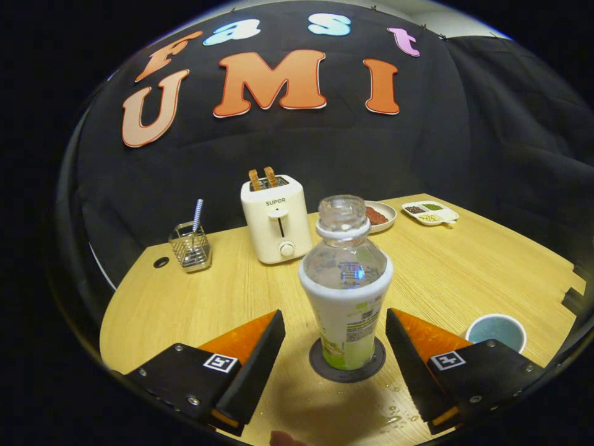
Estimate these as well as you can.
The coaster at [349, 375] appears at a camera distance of 17.3 centimeters.
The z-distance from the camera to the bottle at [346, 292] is 10.5 centimeters.
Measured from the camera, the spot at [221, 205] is 62.7 centimeters away.
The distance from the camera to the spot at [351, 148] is 65.5 centimeters.
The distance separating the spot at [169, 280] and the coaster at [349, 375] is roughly 43.3 centimeters.
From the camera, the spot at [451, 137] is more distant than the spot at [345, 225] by 61.9 centimeters.
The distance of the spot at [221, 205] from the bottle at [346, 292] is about 60.0 centimeters.
